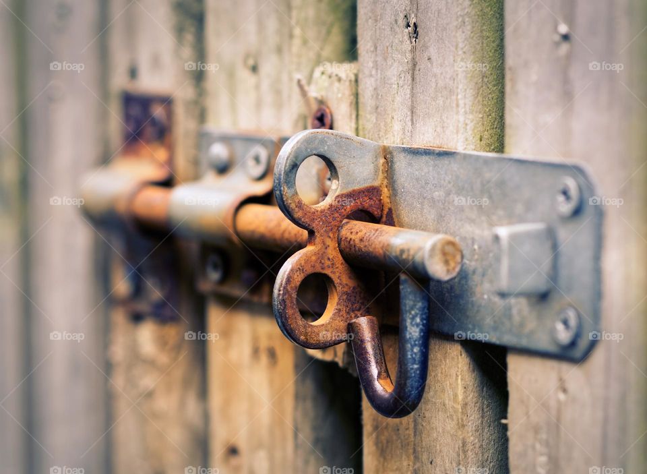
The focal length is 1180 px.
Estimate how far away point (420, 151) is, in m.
0.317
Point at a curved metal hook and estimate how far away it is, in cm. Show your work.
Location: (406, 355)
Endpoints: (385, 415), (409, 276)
Apparent size = sqrt((409 - 385)**2 + (415 - 276)**2) = 141 px
Actual size ~ 3.7 cm
Distance from the camera = focal length * actual size / apparent size = 1180 * 3.7 / 141 = 31.0 cm
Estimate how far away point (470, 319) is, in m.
0.308
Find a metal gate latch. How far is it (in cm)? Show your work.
Location: (490, 243)
Endpoints: (294, 254), (596, 268)
Apparent size = sqrt((596 - 294)**2 + (268 - 254)**2) = 302 px
Actual size ~ 7.8 cm
Distance from the camera = focal length * actual size / apparent size = 1180 * 7.8 / 302 = 30.5 cm
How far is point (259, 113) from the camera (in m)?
0.397
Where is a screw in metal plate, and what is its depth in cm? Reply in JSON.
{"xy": [567, 327], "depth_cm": 28.7}
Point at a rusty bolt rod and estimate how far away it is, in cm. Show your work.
Location: (351, 237)
Endpoints: (133, 204), (461, 261)
Apparent size = sqrt((461 - 133)**2 + (261 - 204)**2) = 333 px
Actual size ~ 8.9 cm
Distance from the camera = focal length * actual size / apparent size = 1180 * 8.9 / 333 = 31.5 cm
